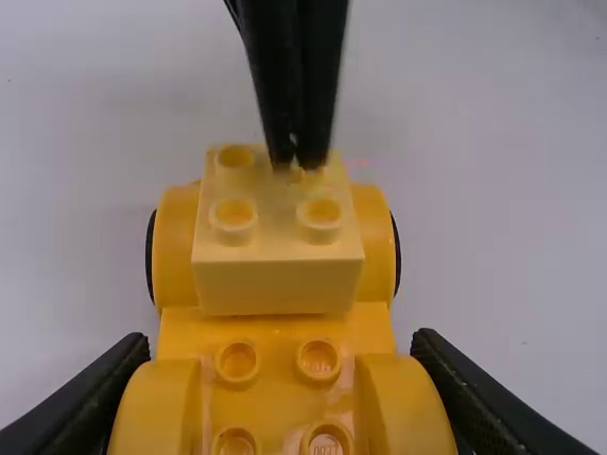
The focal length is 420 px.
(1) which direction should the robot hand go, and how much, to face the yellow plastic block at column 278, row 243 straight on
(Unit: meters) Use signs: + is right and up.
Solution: (-0.001, +0.030)
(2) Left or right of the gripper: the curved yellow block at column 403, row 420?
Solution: right
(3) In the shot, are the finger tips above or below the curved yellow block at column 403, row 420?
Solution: above
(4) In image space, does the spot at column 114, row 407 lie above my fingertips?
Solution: no
